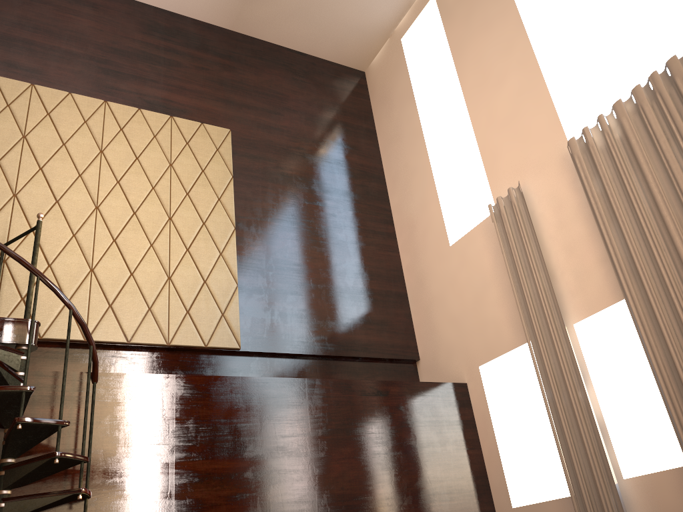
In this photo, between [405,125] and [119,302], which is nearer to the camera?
[119,302]

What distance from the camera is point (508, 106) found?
16.9 ft

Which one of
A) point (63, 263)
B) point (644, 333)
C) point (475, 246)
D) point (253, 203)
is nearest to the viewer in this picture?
point (644, 333)

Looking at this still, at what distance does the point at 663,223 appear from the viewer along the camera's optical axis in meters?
3.67

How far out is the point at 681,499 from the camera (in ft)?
11.3

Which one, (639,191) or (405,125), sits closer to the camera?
(639,191)

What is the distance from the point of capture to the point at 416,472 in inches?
179

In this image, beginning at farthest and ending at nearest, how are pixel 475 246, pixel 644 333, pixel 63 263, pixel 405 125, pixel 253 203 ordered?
pixel 405 125 → pixel 253 203 → pixel 475 246 → pixel 63 263 → pixel 644 333

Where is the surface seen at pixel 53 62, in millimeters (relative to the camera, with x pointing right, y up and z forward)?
(-2650, 1780, 5433)

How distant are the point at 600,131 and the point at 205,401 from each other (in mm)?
3343

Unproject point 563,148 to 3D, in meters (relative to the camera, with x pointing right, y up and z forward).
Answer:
(1.71, 0.83, 4.56)

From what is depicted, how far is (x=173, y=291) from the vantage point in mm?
4907

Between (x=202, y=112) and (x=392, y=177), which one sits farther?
(x=392, y=177)

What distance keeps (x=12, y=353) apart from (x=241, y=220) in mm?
2477

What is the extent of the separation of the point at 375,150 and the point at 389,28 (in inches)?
58.0

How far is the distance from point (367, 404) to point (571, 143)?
2496 mm

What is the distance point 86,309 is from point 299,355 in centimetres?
181

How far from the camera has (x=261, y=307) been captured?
5.26m

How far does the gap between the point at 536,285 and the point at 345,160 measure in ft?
9.56

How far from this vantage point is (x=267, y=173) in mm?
6031

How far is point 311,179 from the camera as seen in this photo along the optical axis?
20.6ft

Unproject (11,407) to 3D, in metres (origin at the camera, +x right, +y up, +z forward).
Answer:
(-1.82, -0.84, 3.26)

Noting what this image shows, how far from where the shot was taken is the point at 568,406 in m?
4.16
